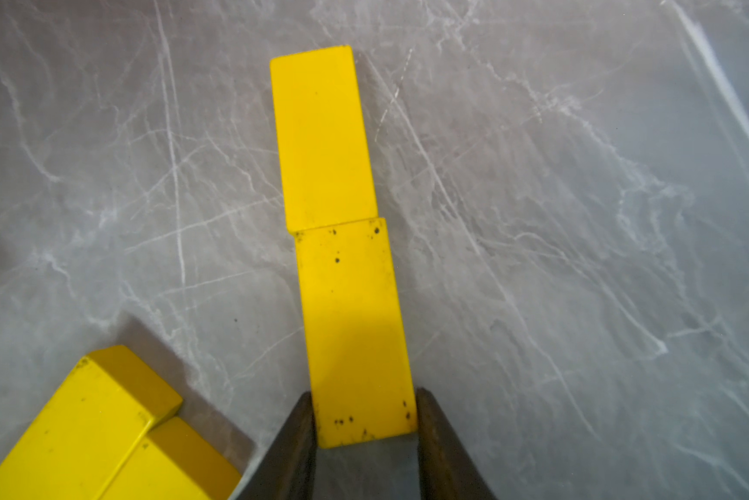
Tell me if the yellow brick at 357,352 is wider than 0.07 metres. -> No
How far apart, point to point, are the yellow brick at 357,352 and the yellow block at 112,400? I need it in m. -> 0.08 metres
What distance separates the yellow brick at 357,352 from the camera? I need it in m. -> 0.09 metres
